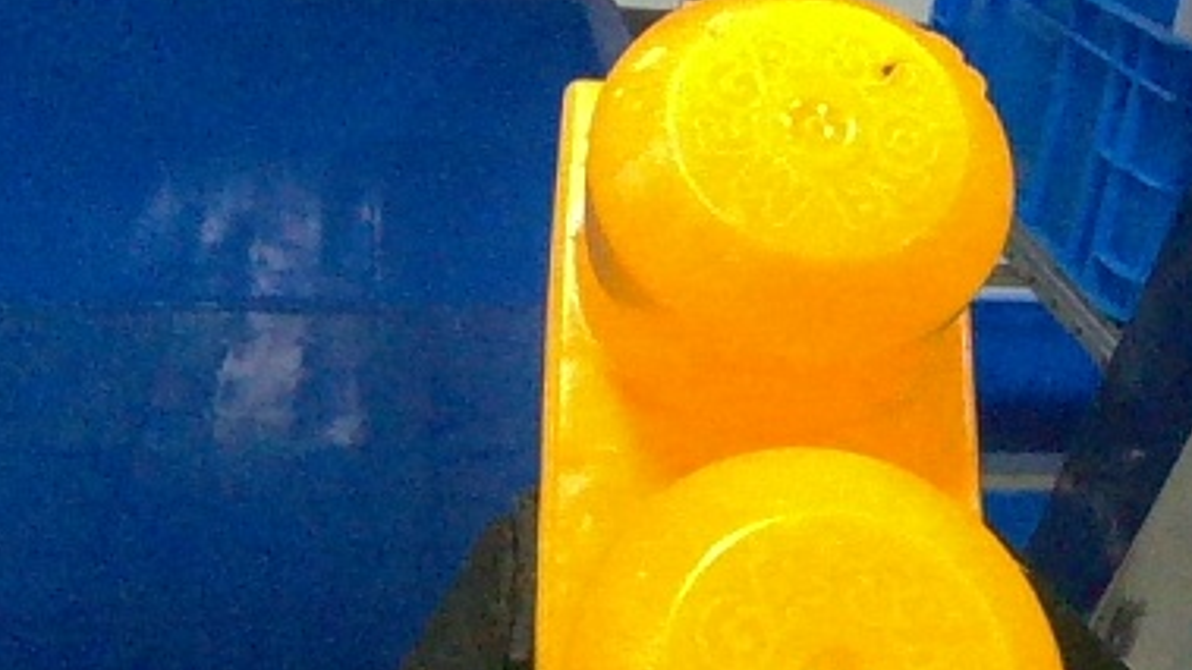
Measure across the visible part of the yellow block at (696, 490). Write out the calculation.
Actual span ~ 2.7 cm
Endpoints: (543, 485), (980, 500)
Span in the image = sqrt((980 - 543)**2 + (500 - 485)**2) = 437 px
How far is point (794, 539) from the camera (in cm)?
6.6
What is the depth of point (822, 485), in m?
0.07
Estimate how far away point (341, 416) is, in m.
0.56
